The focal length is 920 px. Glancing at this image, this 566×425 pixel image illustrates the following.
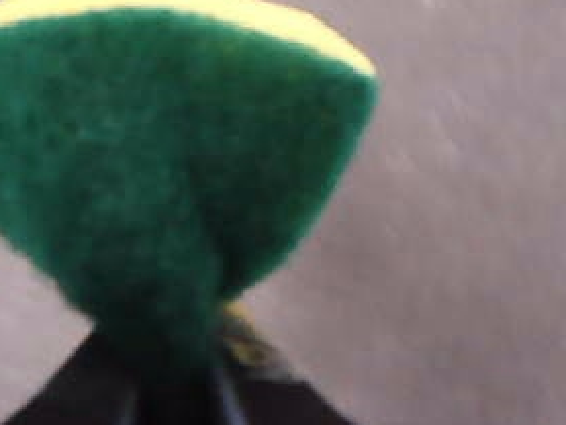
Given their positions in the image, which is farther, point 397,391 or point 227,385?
point 397,391

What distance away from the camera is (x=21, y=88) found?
0.318ft

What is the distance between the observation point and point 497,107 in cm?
45.2

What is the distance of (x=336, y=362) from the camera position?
38.0cm

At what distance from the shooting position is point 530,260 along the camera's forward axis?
0.420 meters

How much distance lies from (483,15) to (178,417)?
1.317 feet

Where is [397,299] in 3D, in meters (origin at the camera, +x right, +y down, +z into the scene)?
(0.047, 0.036, 0.398)

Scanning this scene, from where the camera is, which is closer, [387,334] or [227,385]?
[227,385]

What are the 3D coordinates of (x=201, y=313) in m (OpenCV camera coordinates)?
(-0.009, 0.012, 0.106)

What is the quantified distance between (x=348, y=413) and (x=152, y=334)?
0.278m

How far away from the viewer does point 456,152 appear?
1.430 feet

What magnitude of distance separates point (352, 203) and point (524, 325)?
0.086 m

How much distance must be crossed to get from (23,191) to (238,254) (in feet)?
0.085

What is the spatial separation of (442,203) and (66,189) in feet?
1.106

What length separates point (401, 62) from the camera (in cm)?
45.2

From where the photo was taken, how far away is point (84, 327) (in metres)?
0.364

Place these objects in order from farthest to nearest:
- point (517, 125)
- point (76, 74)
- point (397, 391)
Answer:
point (517, 125) → point (397, 391) → point (76, 74)

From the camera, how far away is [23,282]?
36.6cm

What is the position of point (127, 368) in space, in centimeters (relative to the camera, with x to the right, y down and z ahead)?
(-1.7, 1.8, 10.4)

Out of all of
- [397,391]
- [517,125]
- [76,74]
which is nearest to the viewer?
[76,74]

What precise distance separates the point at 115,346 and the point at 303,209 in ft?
0.088

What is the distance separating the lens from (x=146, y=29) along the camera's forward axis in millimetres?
98
